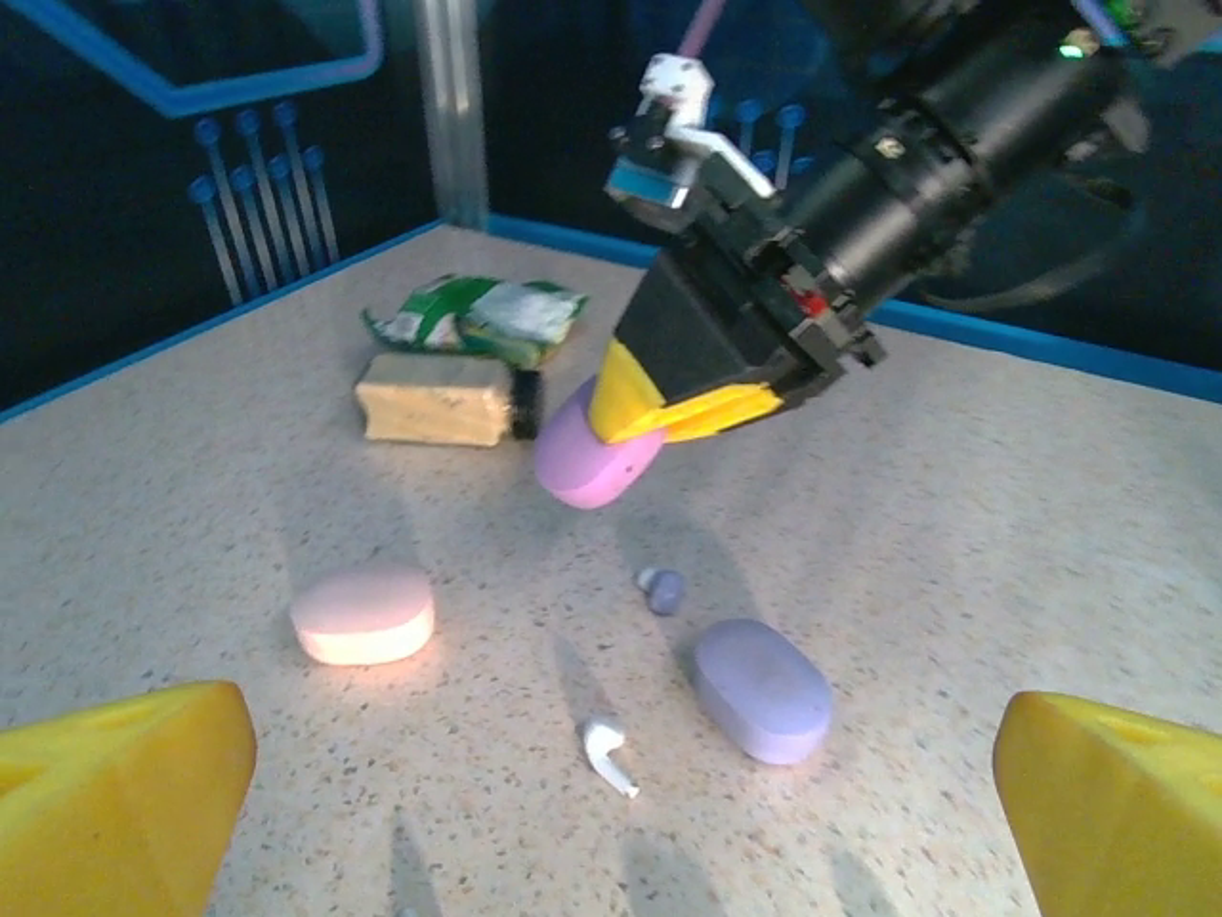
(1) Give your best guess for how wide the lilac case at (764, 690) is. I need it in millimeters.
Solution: Approximately 43 mm.
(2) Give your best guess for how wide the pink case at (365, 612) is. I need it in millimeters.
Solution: Approximately 56 mm.
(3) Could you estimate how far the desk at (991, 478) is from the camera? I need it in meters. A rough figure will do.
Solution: The camera is 0.43 m from the desk at (991, 478).
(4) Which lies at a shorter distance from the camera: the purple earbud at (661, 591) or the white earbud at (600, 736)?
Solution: I'd say the white earbud.
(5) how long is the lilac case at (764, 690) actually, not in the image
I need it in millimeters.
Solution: Looks like 61 mm.
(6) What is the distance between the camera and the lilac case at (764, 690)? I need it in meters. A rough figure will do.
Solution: It's about 0.28 m away.
